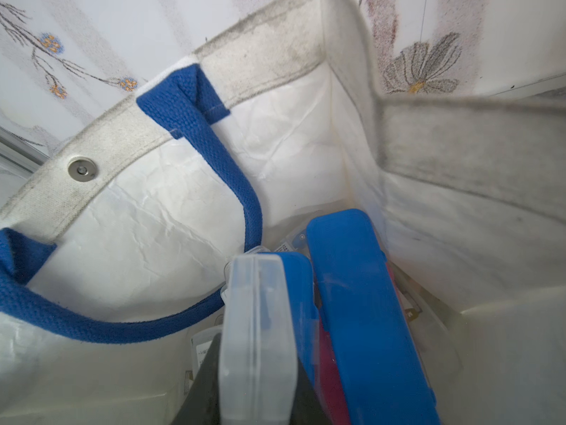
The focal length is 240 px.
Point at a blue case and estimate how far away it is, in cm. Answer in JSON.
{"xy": [388, 393], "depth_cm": 14.0}
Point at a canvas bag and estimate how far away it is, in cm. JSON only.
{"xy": [463, 174], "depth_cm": 6.4}
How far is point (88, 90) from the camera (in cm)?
32.4
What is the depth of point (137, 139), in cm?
14.2
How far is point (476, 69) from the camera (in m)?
0.28
